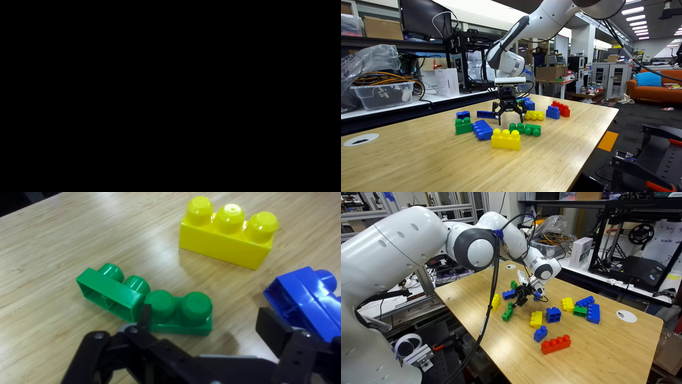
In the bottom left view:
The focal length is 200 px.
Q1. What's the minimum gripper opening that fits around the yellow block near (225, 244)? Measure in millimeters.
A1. Approx. 60 millimeters

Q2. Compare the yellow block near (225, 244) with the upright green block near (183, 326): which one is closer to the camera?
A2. The upright green block

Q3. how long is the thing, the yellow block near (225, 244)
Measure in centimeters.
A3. Approx. 9.3 centimeters

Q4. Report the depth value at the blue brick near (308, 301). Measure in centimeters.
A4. Approx. 16.7 centimeters

